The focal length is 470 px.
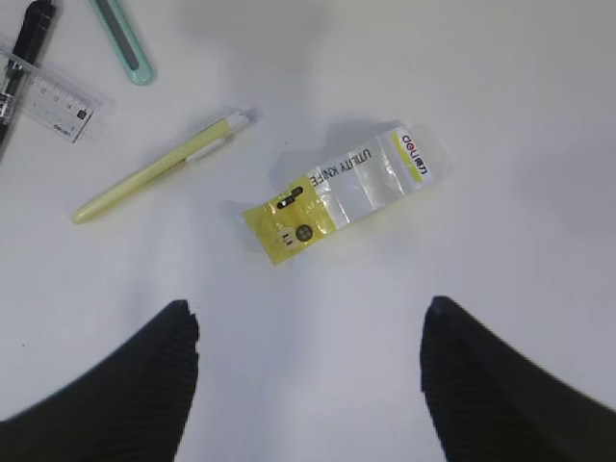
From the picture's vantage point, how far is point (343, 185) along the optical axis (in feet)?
0.919

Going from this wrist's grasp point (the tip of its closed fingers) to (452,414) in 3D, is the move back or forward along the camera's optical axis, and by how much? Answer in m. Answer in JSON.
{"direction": "back", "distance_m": 0.023}

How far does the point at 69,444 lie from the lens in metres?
0.062

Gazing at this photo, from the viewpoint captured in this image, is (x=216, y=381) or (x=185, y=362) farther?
(x=216, y=381)

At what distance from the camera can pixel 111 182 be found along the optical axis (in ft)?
1.024

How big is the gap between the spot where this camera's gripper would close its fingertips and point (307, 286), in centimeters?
18.4

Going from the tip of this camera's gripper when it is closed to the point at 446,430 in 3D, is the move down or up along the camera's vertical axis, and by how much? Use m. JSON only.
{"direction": "down", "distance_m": 0.021}

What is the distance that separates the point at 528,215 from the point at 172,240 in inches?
8.97

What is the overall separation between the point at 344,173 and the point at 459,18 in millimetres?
129

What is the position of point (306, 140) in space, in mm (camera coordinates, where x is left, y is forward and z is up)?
(2, 308, 48)

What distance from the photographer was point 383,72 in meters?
0.308

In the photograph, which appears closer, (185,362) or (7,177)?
(185,362)

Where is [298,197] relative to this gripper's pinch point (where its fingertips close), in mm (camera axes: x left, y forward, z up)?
(6, 165, 35)

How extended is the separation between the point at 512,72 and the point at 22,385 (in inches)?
14.75

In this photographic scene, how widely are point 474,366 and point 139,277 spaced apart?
26.3 centimetres

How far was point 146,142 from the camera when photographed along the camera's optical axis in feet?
1.024

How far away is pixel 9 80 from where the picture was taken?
1.011 feet

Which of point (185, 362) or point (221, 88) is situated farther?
point (221, 88)

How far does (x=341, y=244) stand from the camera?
0.996 feet

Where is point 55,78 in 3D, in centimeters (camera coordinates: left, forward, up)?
(17.0, 31.7, 9.0)

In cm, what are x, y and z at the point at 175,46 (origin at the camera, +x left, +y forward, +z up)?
(8.9, 31.4, 11.0)

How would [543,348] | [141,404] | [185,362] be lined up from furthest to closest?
[543,348], [185,362], [141,404]

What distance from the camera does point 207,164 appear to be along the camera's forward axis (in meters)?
0.310

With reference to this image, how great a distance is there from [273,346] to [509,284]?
6.06 inches

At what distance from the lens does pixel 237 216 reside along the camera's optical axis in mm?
308

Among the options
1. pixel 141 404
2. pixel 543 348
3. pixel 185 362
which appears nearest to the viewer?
pixel 141 404

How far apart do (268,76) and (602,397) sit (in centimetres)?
29.0
